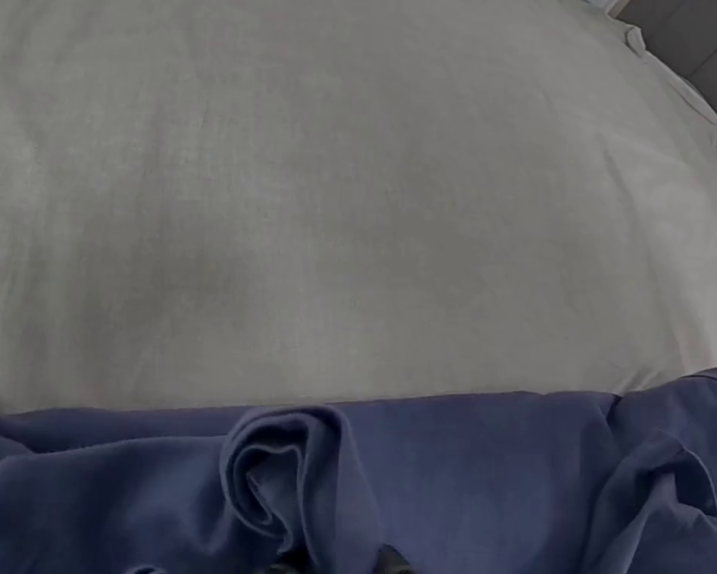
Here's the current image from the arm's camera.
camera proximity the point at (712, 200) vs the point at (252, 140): the point at (252, 140)
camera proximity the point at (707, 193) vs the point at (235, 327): the point at (235, 327)
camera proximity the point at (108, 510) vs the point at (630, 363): the point at (108, 510)
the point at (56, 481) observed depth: 0.098 metres
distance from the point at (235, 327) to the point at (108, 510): 0.083 metres
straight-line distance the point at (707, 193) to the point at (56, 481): 0.688 metres
